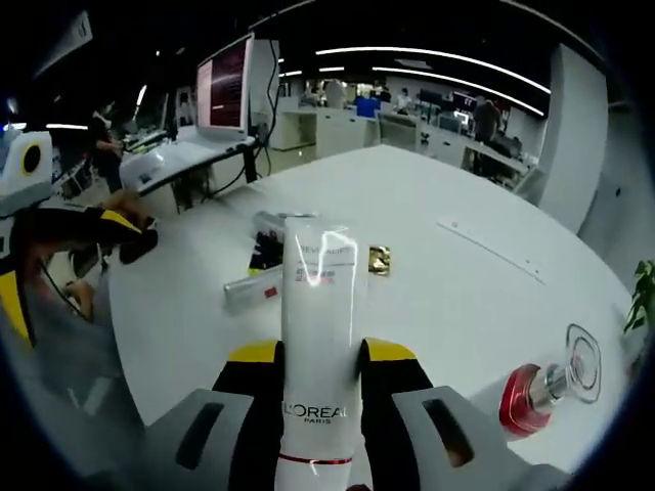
### How far does the point at (x=473, y=165) lie from the point of view of this shot? [mm]
about 2419 mm

### Could you estimate how far the point at (x=257, y=291) is from the camera? [mm]
about 244 mm

### I want to know how far the point at (x=164, y=149) is from the camera. [mm]
about 438 mm

### Depth comparison between the point at (x=382, y=314) and the point at (x=246, y=100): which is farther?
the point at (x=246, y=100)

### If I'm looking through this camera, how far away is the point at (x=150, y=261)? [mm]
about 303 mm

### please estimate depth for the point at (x=363, y=373)
[mm]
about 86 mm

